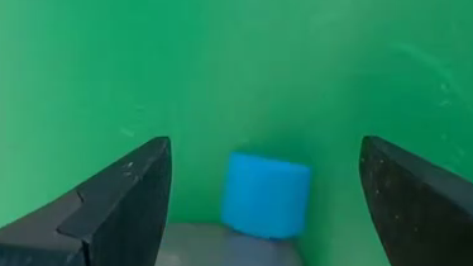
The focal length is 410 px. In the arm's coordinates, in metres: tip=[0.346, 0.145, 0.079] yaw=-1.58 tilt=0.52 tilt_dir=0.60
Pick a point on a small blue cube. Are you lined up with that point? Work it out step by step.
Small blue cube: at (266, 194)
Going straight down, the gripper lands at: (311, 144)
Offset right in the image ≈ -0.017 m
Offset up in the image ≈ -0.020 m
Image right, in the arm's axes = (cos(yaw), sin(yaw)) = (cos(-1.58), sin(-1.58)) = (-0.009, -1.000)
Image up, in the arm's axes = (-sin(yaw), cos(yaw)) = (1.000, -0.009)
Move = offset right × image right + offset up × image up = -0.017 × (-0.009, -1.000) + (-0.020) × (1.000, -0.009) = (-0.020, 0.017) m
New position = tip + move = (0.346, 0.145) + (-0.020, 0.017) = (0.326, 0.162) m
Distance to move = √((-0.020)² + 0.017²) = 0.026 m
Lined up (within 0.02 m)? 0.026 ≥ 0.02, so no
